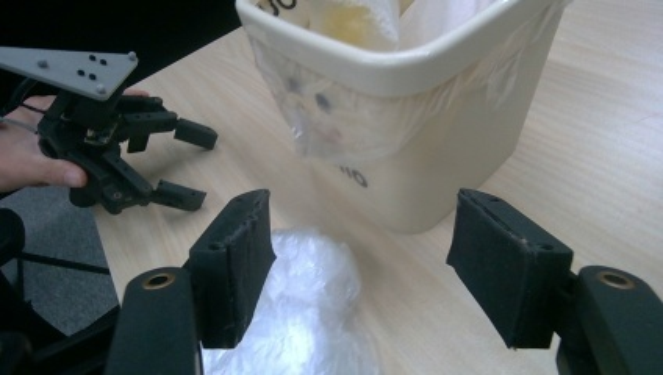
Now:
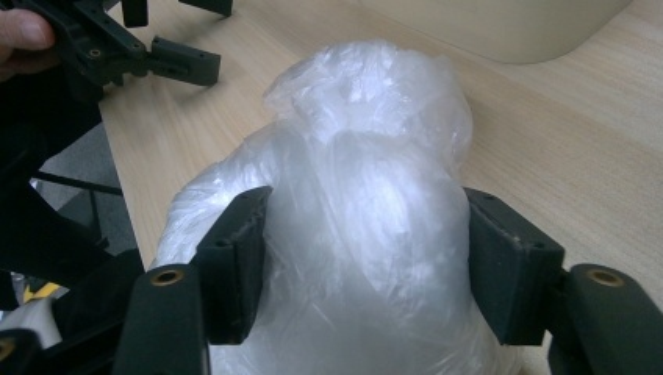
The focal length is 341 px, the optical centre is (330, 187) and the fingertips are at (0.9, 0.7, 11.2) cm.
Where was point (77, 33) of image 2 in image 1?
[106, 181]
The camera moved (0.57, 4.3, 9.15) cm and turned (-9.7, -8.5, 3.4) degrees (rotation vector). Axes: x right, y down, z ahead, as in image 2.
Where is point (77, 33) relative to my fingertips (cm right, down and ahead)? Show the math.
In image 1: (106, 181)
Lens distortion: small
Without the rotation = (106, 181) rotated by (9.7, 8.5, -3.4) degrees = (168, 136)
Parallax in y = 136 - 33 = 103 px
Pixels from centre = 136 - 187 = -51 px
Depth = (focal length · move down - pixels from centre · move ahead) / parallax = (341 · 4.3 - (-51) · 9.15) / 103 = (1466.3 - (-466.65)) / 103 = 1932.95 / 103 = 18.8 cm
Right of the camera ≈ -14.1 cm
Down from the camera ≈ -8.6 cm
Offset = (right, down, depth) - fingertips = (-14.1, -8.6, 18.8) - (0.9, 0.7, 11.2) = (-15.0, -9.3, 7.6) cm
Between the fingers? no
